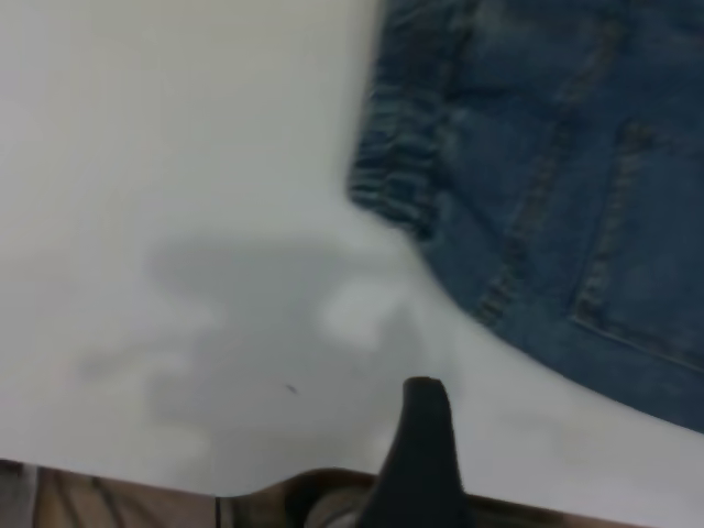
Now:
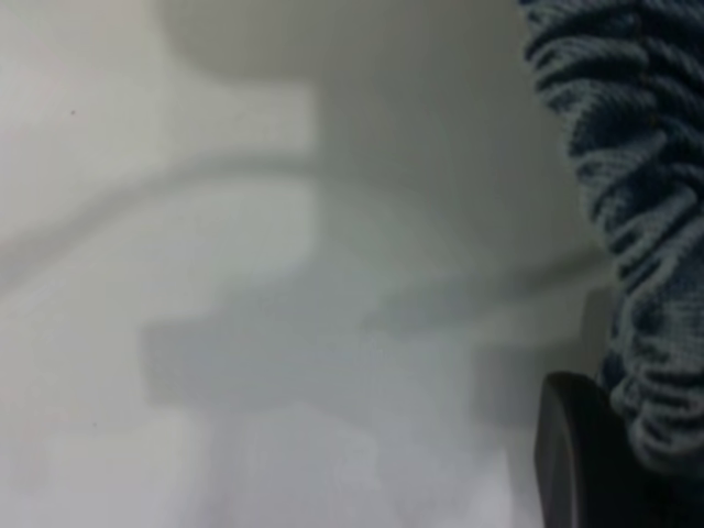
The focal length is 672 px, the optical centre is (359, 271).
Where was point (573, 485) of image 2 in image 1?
on the gripper
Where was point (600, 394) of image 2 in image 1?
on the gripper
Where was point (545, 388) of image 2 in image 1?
on the gripper
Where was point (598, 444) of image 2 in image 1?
on the gripper
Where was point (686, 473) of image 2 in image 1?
on the gripper
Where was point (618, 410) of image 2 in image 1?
on the gripper
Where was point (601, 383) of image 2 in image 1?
on the gripper
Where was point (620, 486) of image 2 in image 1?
on the gripper
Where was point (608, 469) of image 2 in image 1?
on the gripper
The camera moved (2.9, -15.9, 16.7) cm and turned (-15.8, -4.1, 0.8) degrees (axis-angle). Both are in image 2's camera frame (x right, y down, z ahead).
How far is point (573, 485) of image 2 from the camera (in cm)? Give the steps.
Match in image 1: it moves with the camera, so can't triangulate
Depth by eye ≈ 9.0 cm
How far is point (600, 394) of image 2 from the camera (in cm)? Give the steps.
Match in image 1: it moves with the camera, so can't triangulate
Depth by eye ≈ 11.4 cm
